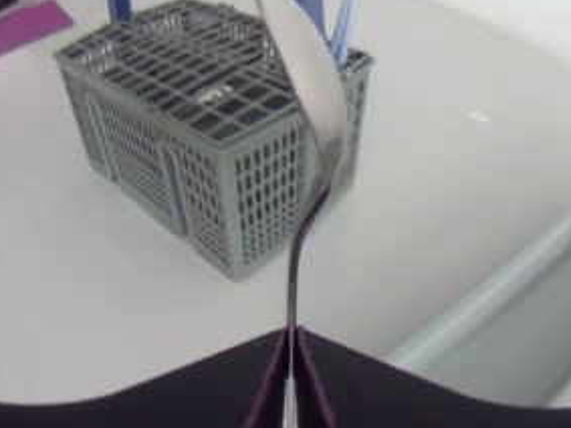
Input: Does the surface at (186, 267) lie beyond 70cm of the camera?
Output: No.
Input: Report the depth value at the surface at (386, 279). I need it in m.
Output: 0.322m or so.
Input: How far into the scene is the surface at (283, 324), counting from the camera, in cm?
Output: 29.8cm.
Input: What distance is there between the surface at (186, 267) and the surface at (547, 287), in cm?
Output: Around 27.4cm.
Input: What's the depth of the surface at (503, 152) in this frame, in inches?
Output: The depth is 17.0in.
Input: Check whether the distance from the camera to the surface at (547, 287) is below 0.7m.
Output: Yes.
